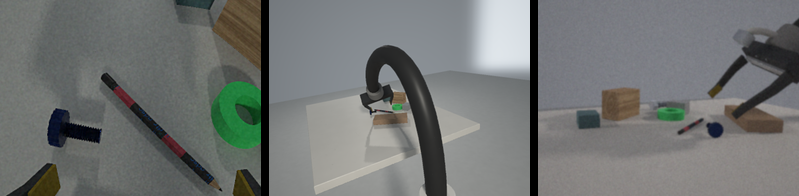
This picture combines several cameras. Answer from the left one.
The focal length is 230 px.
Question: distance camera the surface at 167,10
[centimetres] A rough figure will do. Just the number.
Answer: 28

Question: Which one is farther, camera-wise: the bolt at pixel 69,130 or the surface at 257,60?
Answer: surface at 257,60

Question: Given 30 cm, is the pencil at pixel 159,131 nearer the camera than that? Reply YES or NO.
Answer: YES.

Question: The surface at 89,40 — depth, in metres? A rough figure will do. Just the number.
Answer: 0.23

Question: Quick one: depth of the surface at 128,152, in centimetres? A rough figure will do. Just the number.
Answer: 18

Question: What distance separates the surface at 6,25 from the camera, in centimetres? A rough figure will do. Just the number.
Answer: 23

